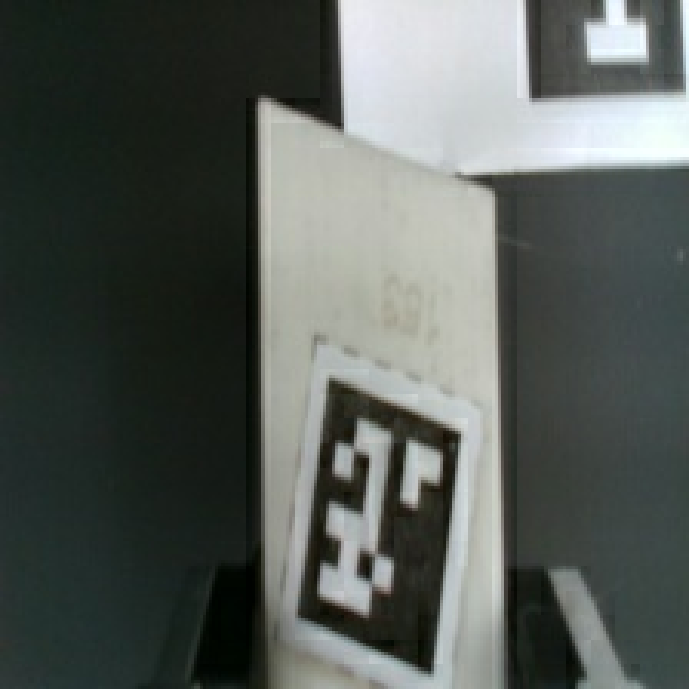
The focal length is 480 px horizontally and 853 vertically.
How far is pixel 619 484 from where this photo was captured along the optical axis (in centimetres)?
14.2

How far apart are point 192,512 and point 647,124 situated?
5.63 inches

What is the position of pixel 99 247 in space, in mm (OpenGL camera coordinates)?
(-64, 13, -125)

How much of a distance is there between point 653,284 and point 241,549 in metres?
0.126

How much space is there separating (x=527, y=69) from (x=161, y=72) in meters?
0.100

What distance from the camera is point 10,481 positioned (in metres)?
0.123

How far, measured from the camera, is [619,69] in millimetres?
142

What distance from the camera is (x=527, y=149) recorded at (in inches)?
5.45

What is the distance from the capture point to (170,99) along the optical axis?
0.127 m

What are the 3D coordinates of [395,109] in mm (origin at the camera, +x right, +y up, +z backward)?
(13, 36, -134)

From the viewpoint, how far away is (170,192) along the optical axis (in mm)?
127

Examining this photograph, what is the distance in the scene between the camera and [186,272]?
0.419 ft

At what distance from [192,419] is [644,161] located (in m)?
0.135

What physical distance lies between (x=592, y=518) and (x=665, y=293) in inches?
1.71

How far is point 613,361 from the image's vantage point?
0.142 metres

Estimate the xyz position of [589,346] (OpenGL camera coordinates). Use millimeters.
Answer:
(69, -1, -141)

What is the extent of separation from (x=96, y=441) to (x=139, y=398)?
0.040ft

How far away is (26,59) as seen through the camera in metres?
0.123

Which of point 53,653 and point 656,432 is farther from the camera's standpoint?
point 656,432
